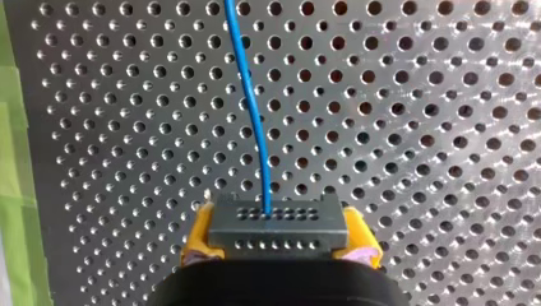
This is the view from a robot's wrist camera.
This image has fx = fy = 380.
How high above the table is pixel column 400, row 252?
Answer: Relative to the table, the height of pixel column 400, row 252 is 0.0 centimeters.
